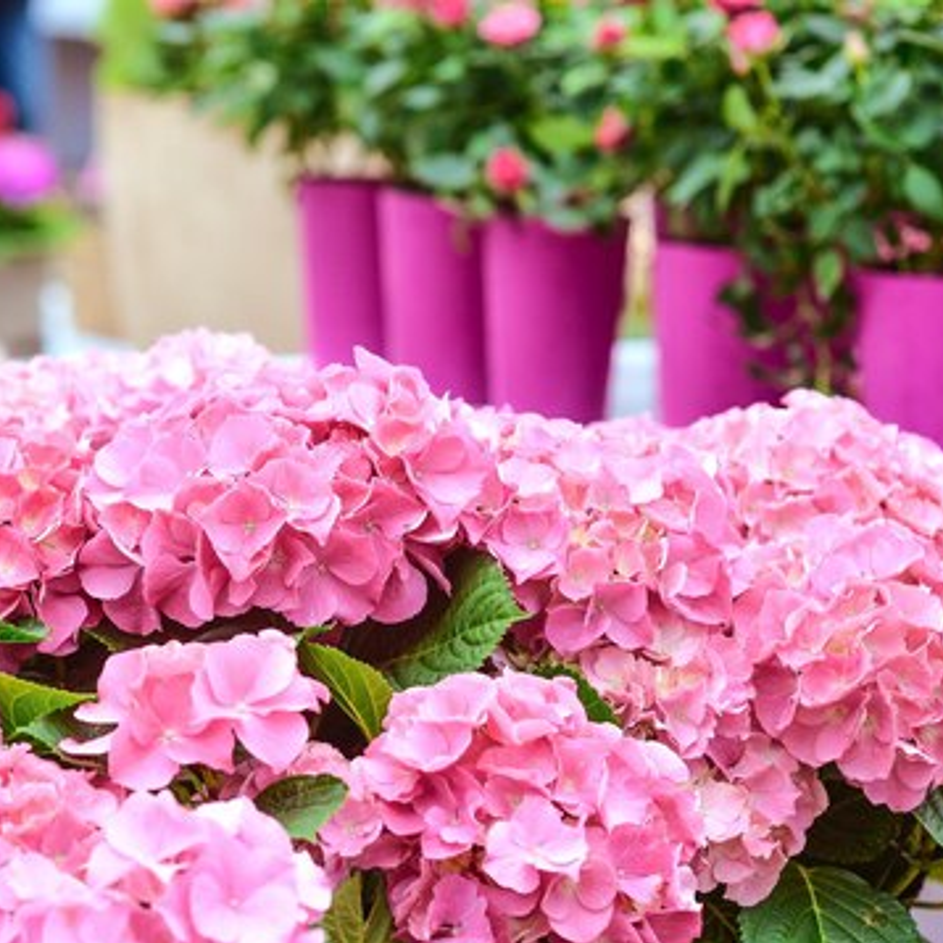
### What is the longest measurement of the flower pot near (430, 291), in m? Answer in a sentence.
Tip to tip, the flower pot near (430, 291) measures about 0.13 metres.

